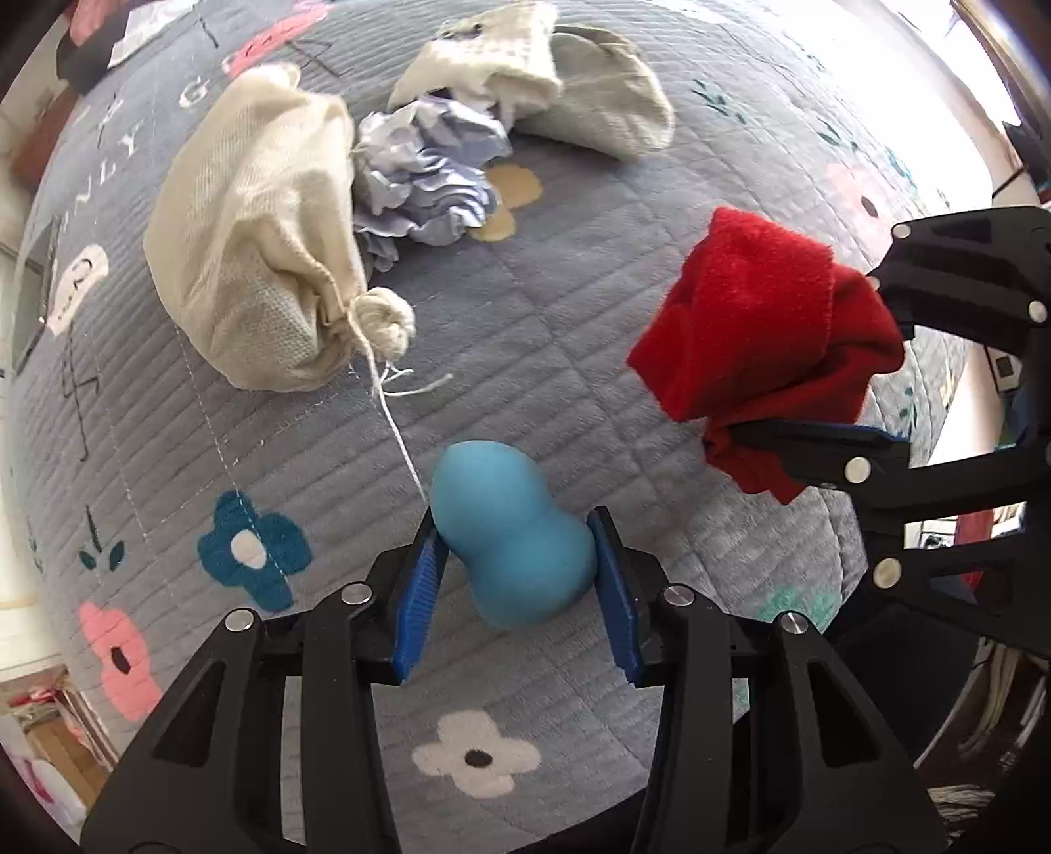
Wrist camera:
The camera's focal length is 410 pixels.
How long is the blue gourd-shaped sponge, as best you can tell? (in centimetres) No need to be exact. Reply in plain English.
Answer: Maybe 5 centimeters.
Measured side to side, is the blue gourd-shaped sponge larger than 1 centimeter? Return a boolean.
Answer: true
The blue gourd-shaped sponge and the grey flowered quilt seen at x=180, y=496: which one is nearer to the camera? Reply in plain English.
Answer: Looks like the blue gourd-shaped sponge.
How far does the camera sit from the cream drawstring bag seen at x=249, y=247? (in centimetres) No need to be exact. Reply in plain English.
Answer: About 9 centimeters.
